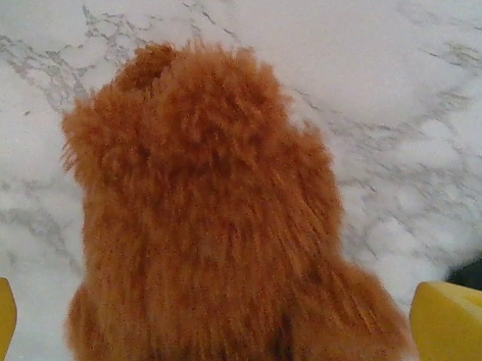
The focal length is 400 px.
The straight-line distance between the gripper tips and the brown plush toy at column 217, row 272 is 2.8 cm.
